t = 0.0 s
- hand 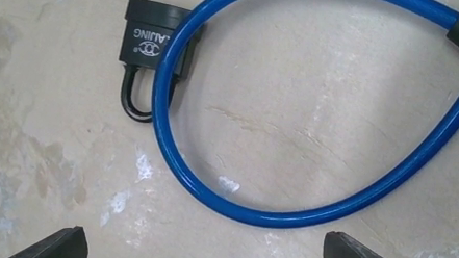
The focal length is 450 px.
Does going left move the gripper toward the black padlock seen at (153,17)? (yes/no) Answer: yes
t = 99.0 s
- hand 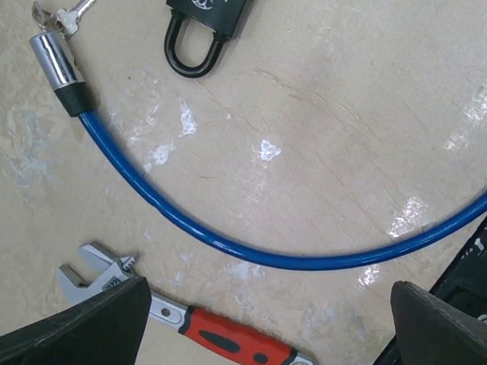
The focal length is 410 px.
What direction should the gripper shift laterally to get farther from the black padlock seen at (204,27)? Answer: right
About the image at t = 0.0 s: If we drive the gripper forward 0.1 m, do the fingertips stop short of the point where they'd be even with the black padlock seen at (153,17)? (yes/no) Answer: yes
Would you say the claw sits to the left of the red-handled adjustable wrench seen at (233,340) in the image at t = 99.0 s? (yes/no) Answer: no
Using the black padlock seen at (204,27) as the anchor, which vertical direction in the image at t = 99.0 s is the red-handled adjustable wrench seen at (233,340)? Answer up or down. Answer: down
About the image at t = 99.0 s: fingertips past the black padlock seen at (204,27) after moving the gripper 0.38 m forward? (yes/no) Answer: yes
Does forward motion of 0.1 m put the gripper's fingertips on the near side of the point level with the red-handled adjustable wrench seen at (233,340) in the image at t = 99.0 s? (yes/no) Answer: no
